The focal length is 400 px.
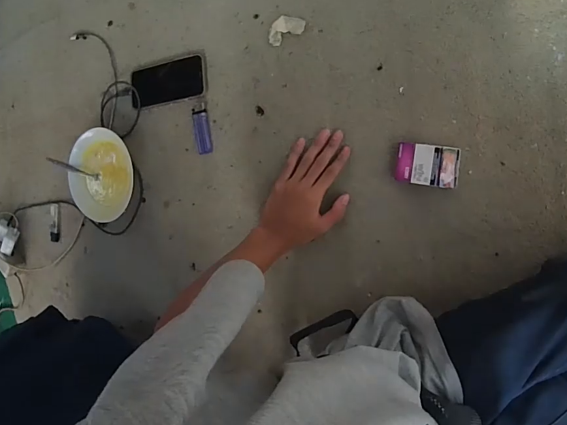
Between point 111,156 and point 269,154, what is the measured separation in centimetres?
27.8

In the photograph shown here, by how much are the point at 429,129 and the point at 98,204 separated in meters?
0.57

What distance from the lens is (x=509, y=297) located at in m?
0.41

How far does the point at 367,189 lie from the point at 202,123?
0.27 m

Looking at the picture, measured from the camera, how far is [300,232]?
57.4 cm

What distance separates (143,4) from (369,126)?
45.4 centimetres

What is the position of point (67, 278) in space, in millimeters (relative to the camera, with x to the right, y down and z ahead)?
(-460, 148, 760)

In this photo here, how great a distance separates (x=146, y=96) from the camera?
1.90m

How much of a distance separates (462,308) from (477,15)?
41.4 cm

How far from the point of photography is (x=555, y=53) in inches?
18.12

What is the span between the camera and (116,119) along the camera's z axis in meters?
0.66

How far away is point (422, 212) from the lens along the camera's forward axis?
0.55 meters

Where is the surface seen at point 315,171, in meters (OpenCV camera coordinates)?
(0.046, -0.058, 0.574)

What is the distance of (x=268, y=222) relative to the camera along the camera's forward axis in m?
0.58

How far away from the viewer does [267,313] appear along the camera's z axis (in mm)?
645

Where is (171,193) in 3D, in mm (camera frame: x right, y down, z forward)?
(-187, -29, 653)

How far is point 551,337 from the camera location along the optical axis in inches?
14.30
